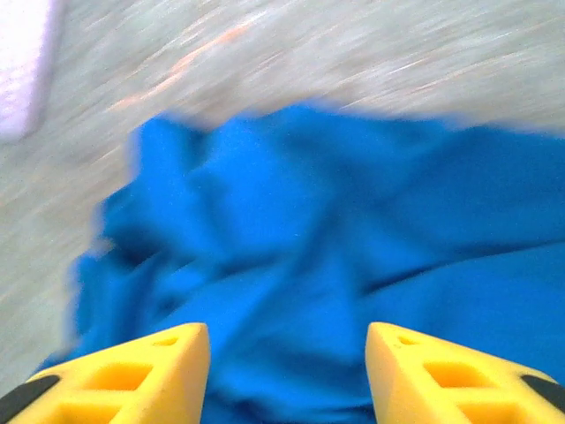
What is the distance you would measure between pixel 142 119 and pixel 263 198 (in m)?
0.203

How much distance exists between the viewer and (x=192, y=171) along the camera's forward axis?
0.686ft

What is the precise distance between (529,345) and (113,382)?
0.166m

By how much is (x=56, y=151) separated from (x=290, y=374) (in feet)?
1.230

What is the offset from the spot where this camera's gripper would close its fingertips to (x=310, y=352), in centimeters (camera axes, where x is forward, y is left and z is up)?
(8.5, -1.2, -3.9)

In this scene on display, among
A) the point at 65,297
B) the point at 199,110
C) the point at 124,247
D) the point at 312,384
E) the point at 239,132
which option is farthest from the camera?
the point at 65,297

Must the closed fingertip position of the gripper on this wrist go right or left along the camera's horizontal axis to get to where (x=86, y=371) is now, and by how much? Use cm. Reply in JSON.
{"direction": "left", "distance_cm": 3.9}

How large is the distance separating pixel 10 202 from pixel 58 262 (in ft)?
0.461

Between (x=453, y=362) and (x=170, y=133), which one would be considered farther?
(x=170, y=133)

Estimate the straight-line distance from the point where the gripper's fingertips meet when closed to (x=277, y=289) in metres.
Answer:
0.090

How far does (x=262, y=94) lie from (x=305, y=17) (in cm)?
6.5

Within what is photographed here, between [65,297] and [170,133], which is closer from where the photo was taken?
[170,133]

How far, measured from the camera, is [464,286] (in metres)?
0.163

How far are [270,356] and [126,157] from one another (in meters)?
0.244

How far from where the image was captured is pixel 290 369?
0.586 ft

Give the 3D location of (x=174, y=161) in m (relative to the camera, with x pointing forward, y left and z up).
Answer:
(0.218, 0.071, 0.030)

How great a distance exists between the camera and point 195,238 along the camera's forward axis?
0.698 ft

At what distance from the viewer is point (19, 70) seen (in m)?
0.398

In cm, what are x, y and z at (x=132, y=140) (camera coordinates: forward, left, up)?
(33.1, 14.7, 6.6)

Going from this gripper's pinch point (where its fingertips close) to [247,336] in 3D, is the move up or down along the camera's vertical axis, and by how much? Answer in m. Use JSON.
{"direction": "down", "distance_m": 0.033}

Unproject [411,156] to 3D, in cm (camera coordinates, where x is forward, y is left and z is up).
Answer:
(17.6, -6.4, 2.7)

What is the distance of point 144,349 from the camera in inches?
2.93

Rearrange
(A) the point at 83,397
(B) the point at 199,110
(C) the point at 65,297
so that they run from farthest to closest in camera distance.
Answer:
(C) the point at 65,297, (B) the point at 199,110, (A) the point at 83,397

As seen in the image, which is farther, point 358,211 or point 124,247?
point 124,247

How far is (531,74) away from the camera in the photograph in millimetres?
182

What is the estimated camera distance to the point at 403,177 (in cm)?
17.9

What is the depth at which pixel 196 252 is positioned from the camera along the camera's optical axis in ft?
0.696
